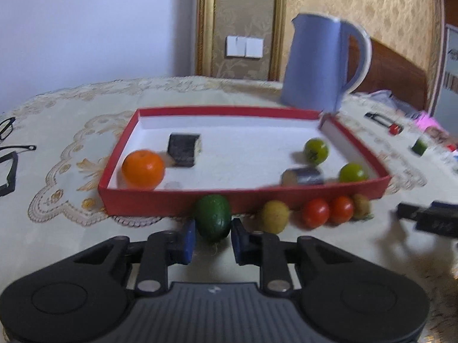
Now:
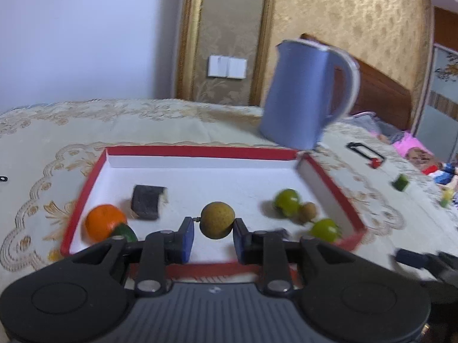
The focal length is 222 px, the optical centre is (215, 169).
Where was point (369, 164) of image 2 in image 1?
[388, 131]
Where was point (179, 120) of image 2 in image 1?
[204, 92]
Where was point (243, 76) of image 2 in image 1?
[261, 55]
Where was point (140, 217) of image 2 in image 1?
[176, 163]
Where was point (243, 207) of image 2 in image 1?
[274, 157]
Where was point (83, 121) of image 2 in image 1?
[109, 96]
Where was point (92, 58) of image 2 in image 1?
[111, 43]
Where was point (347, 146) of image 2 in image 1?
[366, 115]
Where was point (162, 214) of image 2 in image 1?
[197, 162]
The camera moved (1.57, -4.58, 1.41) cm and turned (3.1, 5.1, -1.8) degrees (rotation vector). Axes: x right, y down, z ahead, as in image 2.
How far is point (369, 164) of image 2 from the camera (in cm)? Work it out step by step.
In image 1: (388, 131)
Lens distortion: too large to triangulate
Estimated depth ≈ 45.1 cm
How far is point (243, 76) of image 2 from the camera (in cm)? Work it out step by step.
In image 1: (261, 55)
Lens distortion: too large to triangulate
Estimated depth ≈ 92.0 cm
